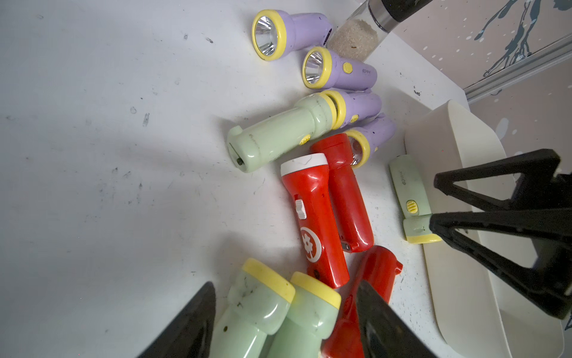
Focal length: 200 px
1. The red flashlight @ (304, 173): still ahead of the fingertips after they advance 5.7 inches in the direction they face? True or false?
False
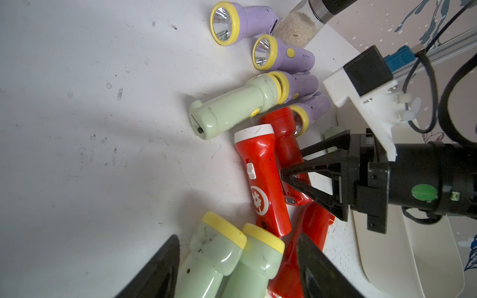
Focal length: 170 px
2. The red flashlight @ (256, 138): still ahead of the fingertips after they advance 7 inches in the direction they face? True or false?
False
